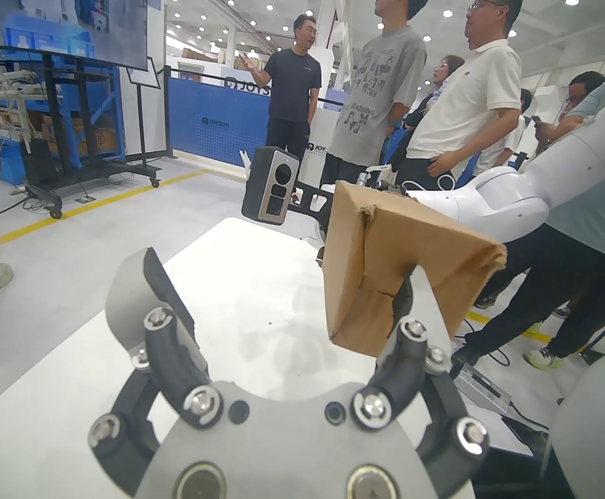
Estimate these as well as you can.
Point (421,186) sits 42.5 inches from the camera.
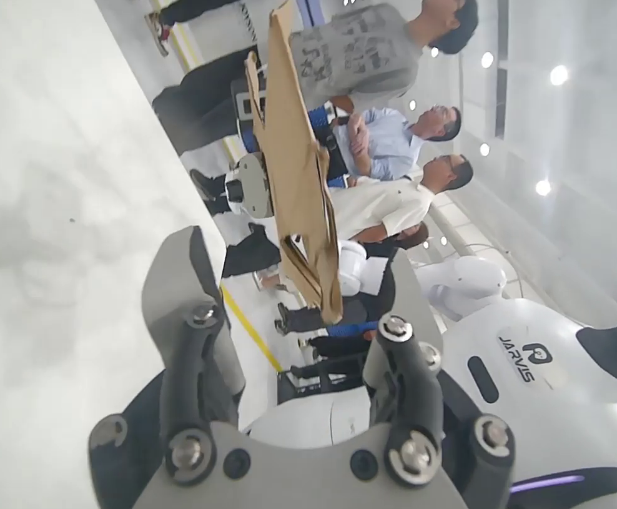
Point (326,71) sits 49.0 inches from the camera.
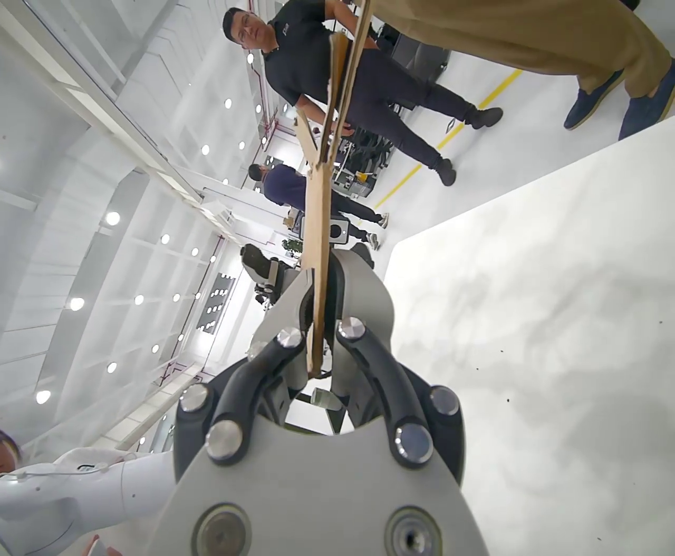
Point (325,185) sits 4.4 inches from the camera.
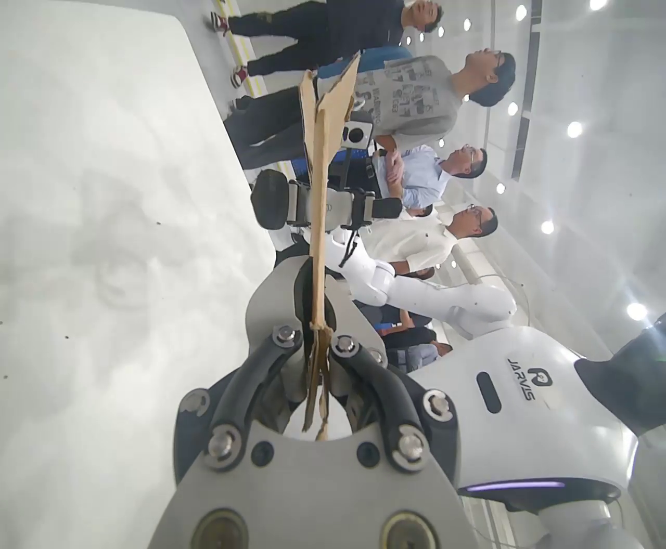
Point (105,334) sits 9.8 inches from the camera.
